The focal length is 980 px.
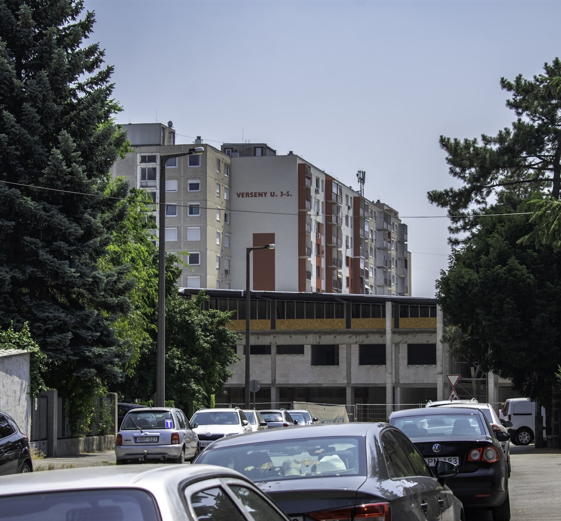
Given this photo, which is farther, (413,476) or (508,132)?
(508,132)

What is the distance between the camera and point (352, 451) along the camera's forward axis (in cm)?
695

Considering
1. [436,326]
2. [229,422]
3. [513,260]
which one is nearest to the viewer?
[229,422]

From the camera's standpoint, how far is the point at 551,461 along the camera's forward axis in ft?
91.6

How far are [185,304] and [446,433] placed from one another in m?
37.7

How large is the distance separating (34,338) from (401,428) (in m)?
18.4

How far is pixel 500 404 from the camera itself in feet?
208

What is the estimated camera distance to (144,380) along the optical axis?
4831 centimetres

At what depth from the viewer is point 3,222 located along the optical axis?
28.2 metres

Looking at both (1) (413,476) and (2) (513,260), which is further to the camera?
(2) (513,260)

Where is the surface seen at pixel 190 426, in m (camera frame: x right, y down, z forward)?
(-2.38, 4.39, 26.02)

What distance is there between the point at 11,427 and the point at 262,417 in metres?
20.4

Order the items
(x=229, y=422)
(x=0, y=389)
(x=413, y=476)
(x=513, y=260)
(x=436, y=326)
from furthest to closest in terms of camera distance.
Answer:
1. (x=436, y=326)
2. (x=513, y=260)
3. (x=229, y=422)
4. (x=0, y=389)
5. (x=413, y=476)

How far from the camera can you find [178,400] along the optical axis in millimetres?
46719

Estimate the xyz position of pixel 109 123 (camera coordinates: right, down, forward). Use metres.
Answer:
(-5.83, -4.69, 33.59)

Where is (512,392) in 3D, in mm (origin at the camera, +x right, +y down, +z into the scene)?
(17848, 10143, 75688)

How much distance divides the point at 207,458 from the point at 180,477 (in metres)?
3.53

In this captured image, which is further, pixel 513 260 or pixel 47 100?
pixel 513 260

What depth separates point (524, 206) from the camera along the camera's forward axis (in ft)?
74.2

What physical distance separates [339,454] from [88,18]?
27160 millimetres

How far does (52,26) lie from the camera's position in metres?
30.6

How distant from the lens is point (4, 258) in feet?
95.2

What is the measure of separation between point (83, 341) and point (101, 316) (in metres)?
0.96
